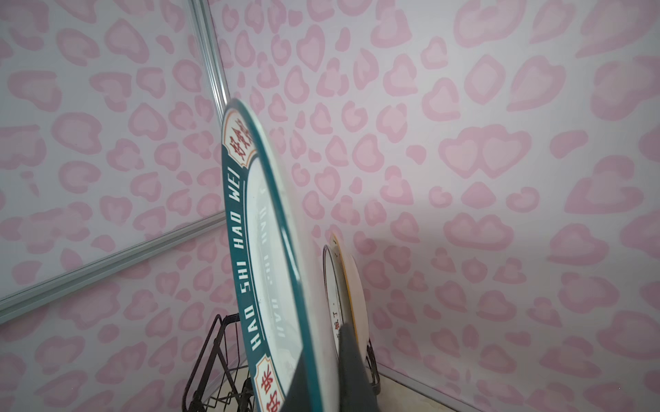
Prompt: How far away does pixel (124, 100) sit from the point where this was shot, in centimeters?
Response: About 48.7 cm.

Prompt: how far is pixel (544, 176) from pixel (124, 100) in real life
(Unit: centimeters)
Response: About 77.8 cm.

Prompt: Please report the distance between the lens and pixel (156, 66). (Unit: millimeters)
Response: About 527 mm.

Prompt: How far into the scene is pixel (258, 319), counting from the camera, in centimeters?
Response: About 18.5 cm.

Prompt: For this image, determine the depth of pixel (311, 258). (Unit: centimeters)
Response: About 7.3 cm.

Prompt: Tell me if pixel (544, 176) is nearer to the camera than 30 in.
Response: Yes.

